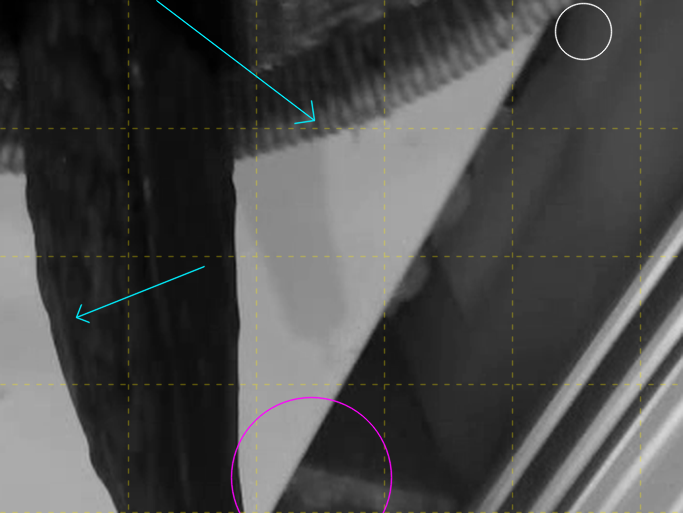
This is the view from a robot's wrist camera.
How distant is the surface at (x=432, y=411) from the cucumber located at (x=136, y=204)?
50.6 cm
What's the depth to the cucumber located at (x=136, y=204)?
The cucumber located at (x=136, y=204) sits about 15.3 cm away.
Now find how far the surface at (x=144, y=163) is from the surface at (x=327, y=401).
Best guess: 27.6 cm.
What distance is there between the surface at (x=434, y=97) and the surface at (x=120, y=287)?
They're about 21.3 cm apart.
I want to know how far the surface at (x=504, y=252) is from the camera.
The surface at (x=504, y=252) sits about 63.7 cm away.
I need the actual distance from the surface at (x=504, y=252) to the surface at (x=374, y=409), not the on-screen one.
Around 11.4 cm, point to point.
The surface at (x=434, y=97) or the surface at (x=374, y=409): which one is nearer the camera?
Looks like the surface at (x=434, y=97).
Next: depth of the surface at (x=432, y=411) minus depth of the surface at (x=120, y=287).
About 49.1 cm further away.
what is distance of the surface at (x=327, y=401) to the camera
It's roughly 42.0 cm from the lens.
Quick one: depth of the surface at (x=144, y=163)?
Looks like 15.3 cm.
